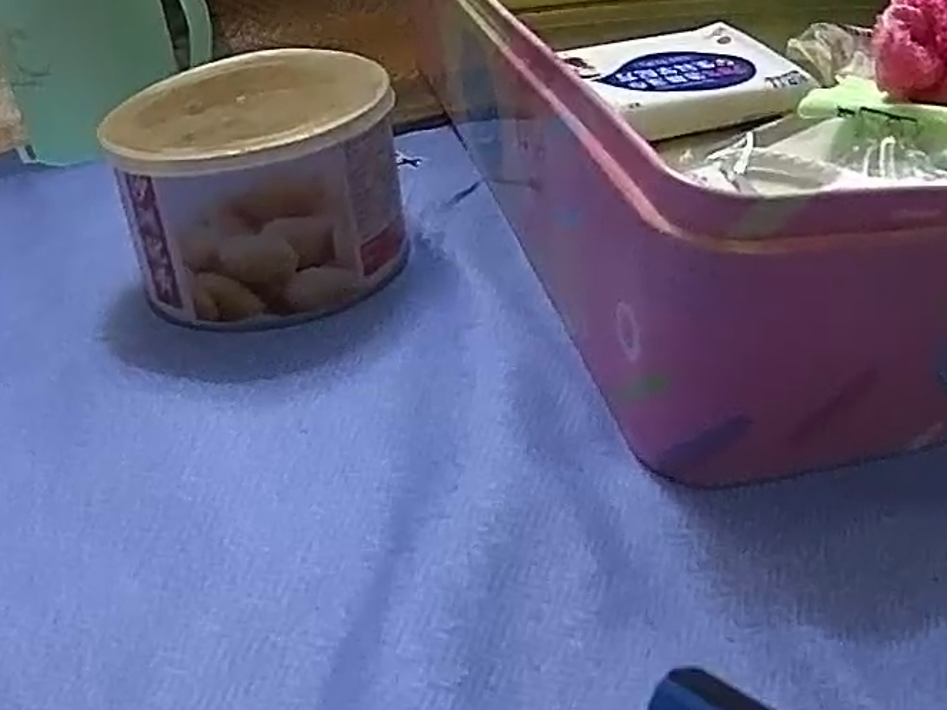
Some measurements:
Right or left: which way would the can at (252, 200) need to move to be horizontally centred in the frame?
right

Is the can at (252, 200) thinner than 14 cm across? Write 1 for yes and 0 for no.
1

